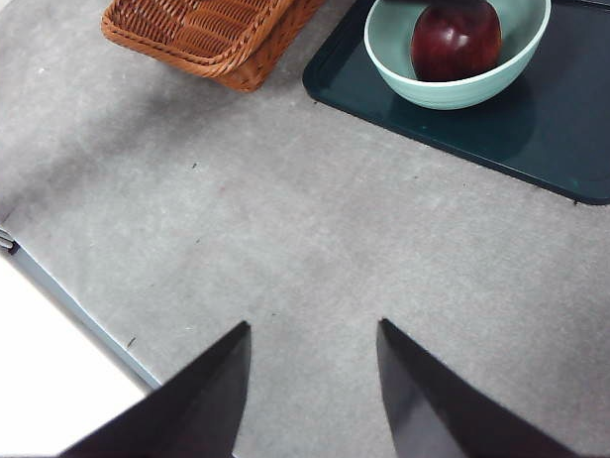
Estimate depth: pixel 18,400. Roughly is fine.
Looks like 14 in.
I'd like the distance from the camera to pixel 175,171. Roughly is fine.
Approximately 16 in.
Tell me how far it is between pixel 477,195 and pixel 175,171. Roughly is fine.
10 in
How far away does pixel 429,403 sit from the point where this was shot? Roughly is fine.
Estimated at 3 in.
